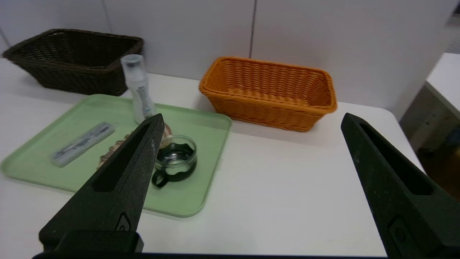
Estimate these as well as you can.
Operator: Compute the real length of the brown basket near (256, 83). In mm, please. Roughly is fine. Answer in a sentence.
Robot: Taking its longest dimension, the brown basket near (256, 83) measures about 286 mm.
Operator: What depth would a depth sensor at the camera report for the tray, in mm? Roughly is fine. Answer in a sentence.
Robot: The camera is separated from the tray by 383 mm.
